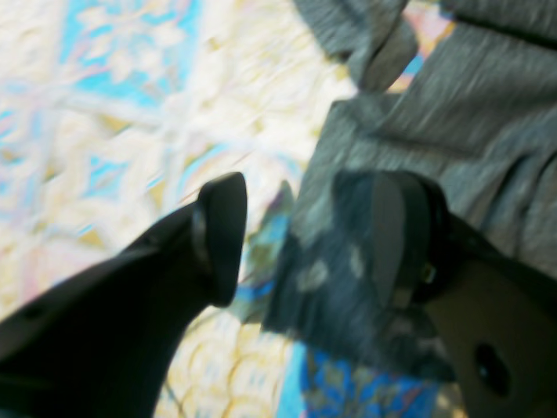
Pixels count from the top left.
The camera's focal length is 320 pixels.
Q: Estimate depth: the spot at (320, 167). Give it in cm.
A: Roughly 17.3 cm from the viewpoint.
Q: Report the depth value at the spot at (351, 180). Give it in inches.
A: The depth is 6.4 in.
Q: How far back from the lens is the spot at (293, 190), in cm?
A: Approximately 18.1 cm.
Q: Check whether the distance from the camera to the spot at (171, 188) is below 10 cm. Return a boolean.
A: False
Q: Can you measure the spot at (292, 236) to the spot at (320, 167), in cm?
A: It's about 4.3 cm.
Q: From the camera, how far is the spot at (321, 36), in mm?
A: Maybe 170 mm.
